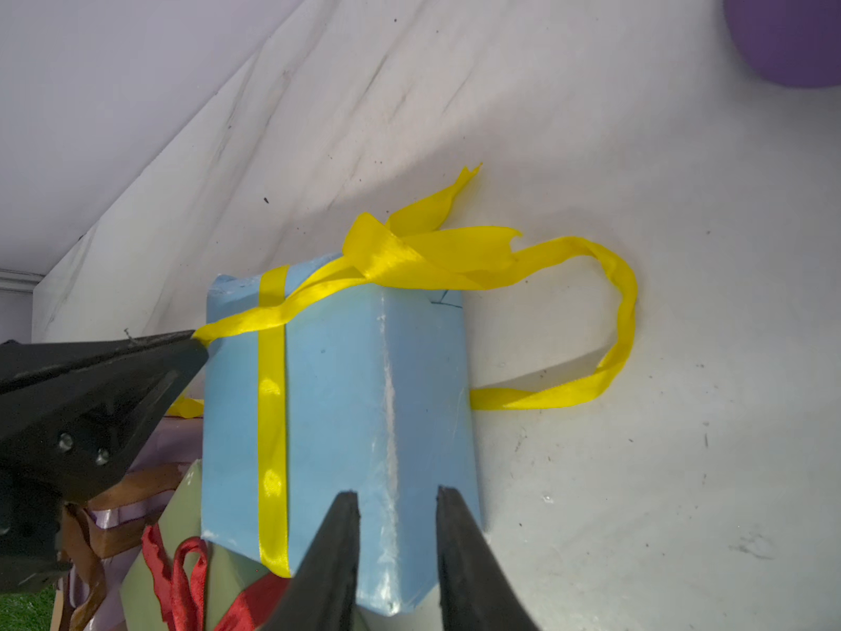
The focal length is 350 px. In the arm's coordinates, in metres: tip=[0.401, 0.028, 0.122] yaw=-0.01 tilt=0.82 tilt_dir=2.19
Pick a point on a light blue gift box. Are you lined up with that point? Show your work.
Light blue gift box: at (379, 421)
Where the gripper would land if lowered straight down: (505, 445)
Gap right in the image: about -0.025 m
Gap up in the image: about 0.018 m
Image right, in the arm's axes = (cos(yaw), sin(yaw)) = (cos(-0.01), sin(-0.01)) = (1.000, -0.010)
Image up, in the arm's axes = (-sin(yaw), cos(yaw)) = (0.010, 1.000)
Move = gap right * image right + gap up * image up = -0.025 * (1.000, -0.010) + 0.018 * (0.010, 1.000) = (-0.025, 0.018) m
Goal = tip + move = (0.401, 0.028) + (-0.025, 0.018) = (0.376, 0.046) m
Length of the move = sqrt((-0.025)^2 + 0.018^2) = 0.031 m
Lined up (within 0.02 m)? 0.031 >= 0.02, so no
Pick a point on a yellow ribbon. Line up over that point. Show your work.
Yellow ribbon: at (407, 255)
Where the gripper would land if lowered straight down: (505, 445)
Gap right in the image: about -0.011 m
Gap up in the image: about 0.076 m
Image right, in the arm's axes = (cos(yaw), sin(yaw)) = (cos(-0.01), sin(-0.01)) = (1.000, -0.010)
Image up, in the arm's axes = (-sin(yaw), cos(yaw)) = (0.010, 1.000)
Move = gap right * image right + gap up * image up = -0.011 * (1.000, -0.010) + 0.076 * (0.010, 1.000) = (-0.010, 0.076) m
Goal = tip + move = (0.401, 0.028) + (-0.010, 0.076) = (0.391, 0.104) m
Length of the move = sqrt((-0.010)^2 + 0.076^2) = 0.077 m
Lined up to begin with (within 0.02 m)? 0.077 >= 0.02, so no
